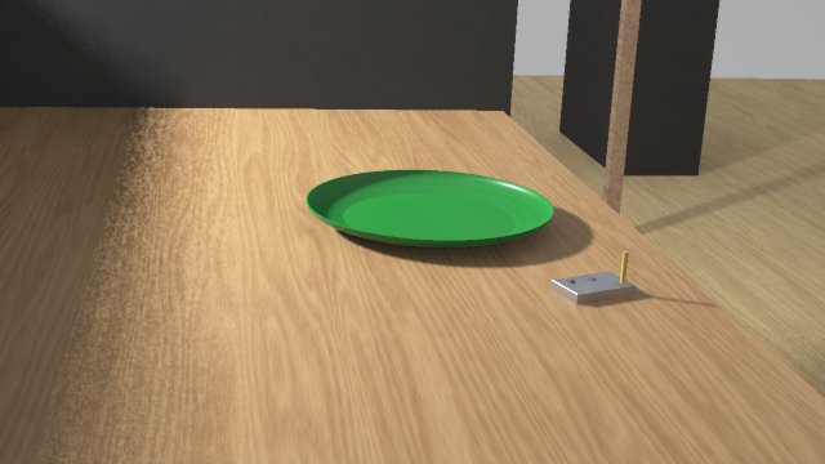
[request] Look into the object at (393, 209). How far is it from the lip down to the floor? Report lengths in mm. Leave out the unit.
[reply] 18
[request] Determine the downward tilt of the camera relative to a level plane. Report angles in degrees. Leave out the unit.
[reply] 18
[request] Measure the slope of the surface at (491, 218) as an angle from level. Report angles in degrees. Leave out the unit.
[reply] 0
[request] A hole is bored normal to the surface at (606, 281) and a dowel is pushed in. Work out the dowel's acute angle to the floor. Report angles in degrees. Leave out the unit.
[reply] 90
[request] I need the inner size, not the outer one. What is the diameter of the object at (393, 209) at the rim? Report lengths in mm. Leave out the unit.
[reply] 240
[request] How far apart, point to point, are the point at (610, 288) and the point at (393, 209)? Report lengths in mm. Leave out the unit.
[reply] 285
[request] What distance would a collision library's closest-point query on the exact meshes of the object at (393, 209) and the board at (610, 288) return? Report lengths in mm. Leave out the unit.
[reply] 84
